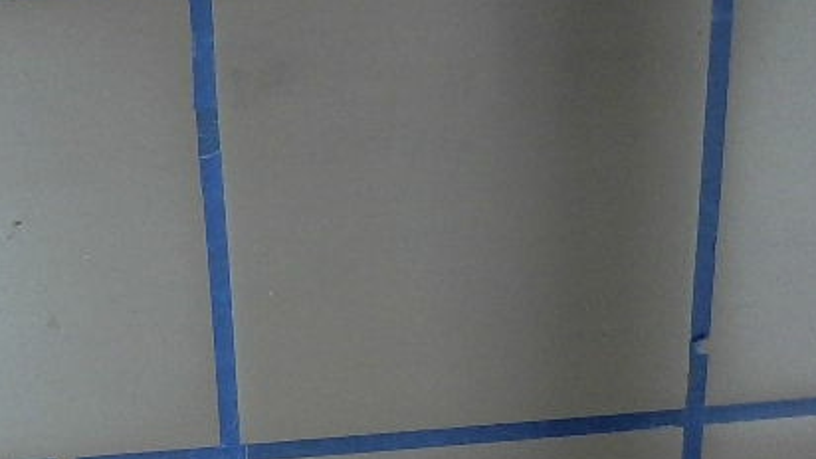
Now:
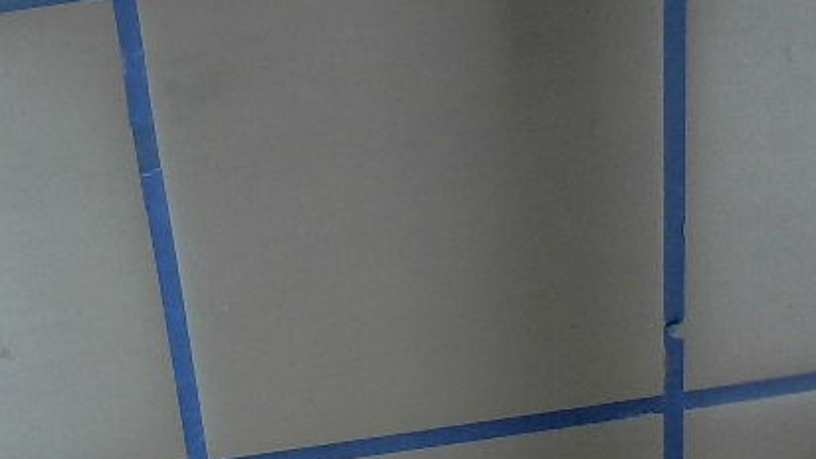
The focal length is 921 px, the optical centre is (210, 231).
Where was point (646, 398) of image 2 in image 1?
[668, 411]
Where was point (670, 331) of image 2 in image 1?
[695, 346]
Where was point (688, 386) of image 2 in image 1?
[708, 402]
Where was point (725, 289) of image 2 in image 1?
[751, 309]
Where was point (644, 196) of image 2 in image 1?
[680, 213]
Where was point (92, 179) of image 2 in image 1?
[152, 157]
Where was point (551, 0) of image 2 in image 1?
[605, 17]
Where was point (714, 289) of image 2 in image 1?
[739, 308]
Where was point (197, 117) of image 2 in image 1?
[258, 105]
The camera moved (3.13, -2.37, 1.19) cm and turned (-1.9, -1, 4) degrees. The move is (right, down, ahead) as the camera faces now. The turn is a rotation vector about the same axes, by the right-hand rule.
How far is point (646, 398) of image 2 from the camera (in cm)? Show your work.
In image 1: (668, 411)
Lens distortion: small
With the camera's turn undone = (668, 411) rotated by (1.9, 1, -4) degrees = (696, 348)
Shift in x = 696 - 646 = 50 px
Pixels from centre = 696 - 210 = 486 px
Depth = (focal length · move right - pixels from centre · move ahead) / shift = (921 · 3.13 - 486 · 1.19) / 50 = (2882.73 - 578.34) / 50 = 2304.39 / 50 = 46.1 cm
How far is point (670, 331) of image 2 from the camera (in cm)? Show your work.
In image 1: (695, 346)
Lens distortion: small
With the camera's turn undone = (695, 346) rotated by (1.9, 1, -4) degrees = (720, 281)
Shift in x = 720 - 670 = 50 px
Pixels from centre = 720 - 210 = 510 px
Depth = (focal length · move right - pixels from centre · move ahead) / shift = (921 · 3.13 - 510 · 1.19) / 50 = (2882.73 - 606.9) / 50 = 2275.83 / 50 = 45.5 cm
